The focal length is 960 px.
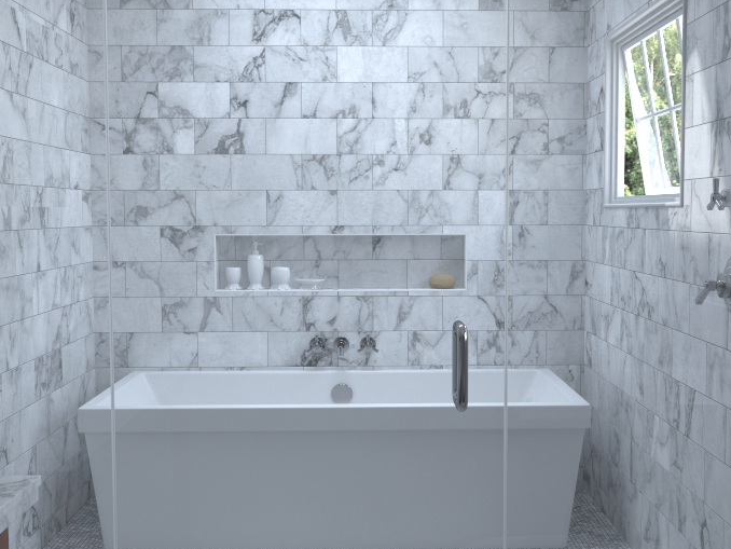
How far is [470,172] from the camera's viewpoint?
21.1ft

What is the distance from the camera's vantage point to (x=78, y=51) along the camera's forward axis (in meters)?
6.61

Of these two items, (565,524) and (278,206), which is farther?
(278,206)

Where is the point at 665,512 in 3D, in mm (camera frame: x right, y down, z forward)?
(1555, 1234, 4907)

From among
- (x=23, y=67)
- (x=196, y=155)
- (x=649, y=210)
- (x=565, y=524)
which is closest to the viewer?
(x=565, y=524)

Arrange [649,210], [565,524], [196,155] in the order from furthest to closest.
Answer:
[196,155], [649,210], [565,524]

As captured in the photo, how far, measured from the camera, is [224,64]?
21.9 ft

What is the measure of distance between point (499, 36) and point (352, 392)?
282 cm

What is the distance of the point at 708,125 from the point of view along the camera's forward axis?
17.8 ft

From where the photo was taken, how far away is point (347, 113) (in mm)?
6544

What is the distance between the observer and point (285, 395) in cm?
581

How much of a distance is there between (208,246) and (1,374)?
5.19ft

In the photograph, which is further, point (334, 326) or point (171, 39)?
point (171, 39)

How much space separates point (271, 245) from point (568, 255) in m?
1.97

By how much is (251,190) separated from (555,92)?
2.25 m

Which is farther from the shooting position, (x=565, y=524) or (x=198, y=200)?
(x=198, y=200)

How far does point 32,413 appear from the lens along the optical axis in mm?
5283

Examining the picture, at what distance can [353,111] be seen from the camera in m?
6.55

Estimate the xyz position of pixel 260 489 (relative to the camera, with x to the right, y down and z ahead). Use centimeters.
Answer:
(-54, 111, 499)

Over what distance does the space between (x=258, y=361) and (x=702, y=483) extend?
106 inches

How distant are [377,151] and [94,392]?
240cm

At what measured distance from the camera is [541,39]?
683 cm

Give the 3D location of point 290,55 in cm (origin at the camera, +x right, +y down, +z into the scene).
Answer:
(-52, -153, 669)
